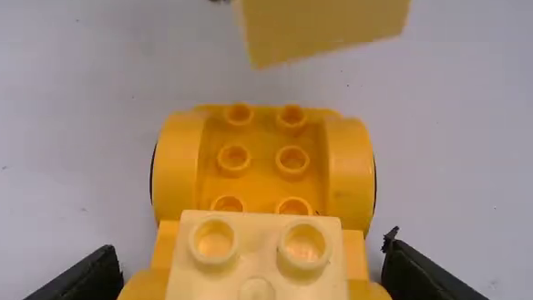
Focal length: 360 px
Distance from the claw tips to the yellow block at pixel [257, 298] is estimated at 1.4in.
